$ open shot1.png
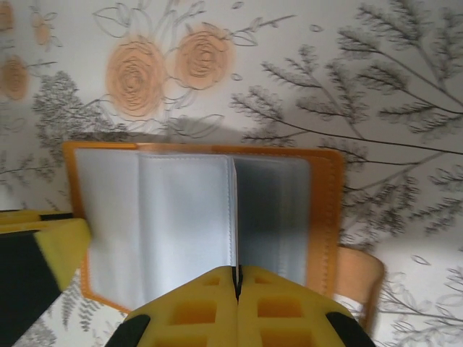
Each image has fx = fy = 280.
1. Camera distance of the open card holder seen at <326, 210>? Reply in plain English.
The open card holder seen at <326, 210> is at a depth of 11.8cm.
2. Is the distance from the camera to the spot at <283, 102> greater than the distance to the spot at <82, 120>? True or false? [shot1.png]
False.
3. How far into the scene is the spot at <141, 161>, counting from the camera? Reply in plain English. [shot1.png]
The range from the camera to the spot at <141, 161> is 14.9cm.
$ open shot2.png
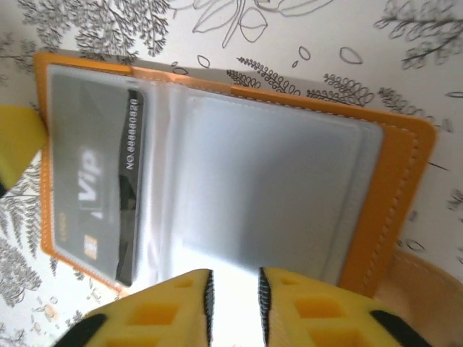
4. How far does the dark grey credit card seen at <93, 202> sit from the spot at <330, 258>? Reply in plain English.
Measured in 3D, the distance from the spot at <330, 258> to the dark grey credit card seen at <93, 202> is 10.1cm.
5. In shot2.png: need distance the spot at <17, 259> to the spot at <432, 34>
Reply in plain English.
From the spot at <17, 259> to the spot at <432, 34> it is 24.3cm.
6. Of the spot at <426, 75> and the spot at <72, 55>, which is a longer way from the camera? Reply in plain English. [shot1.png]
Comparing how far the spot at <426, 75> and the spot at <72, 55> are from the camera, the farther is the spot at <72, 55>.
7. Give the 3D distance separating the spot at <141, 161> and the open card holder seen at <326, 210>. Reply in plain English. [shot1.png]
The open card holder seen at <326, 210> lies at a distance from the spot at <141, 161> of about 9.5cm.
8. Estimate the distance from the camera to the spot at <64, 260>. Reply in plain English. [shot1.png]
The camera sees the spot at <64, 260> at a depth of 14.7cm.
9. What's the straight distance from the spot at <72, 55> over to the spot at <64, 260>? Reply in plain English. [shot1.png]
The segment joining the spot at <72, 55> and the spot at <64, 260> has a length of 11.7cm.
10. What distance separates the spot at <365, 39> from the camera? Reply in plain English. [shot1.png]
The z-distance from the camera to the spot at <365, 39> is 10.4cm.
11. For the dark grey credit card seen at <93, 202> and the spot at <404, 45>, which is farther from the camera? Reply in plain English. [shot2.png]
Seen from the camera, of the dark grey credit card seen at <93, 202> and the spot at <404, 45> the further one is the dark grey credit card seen at <93, 202>.
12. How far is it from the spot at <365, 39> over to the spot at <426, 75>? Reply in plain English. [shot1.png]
The estimated distance from the spot at <426, 75> to the spot at <365, 39> is 2.5cm.
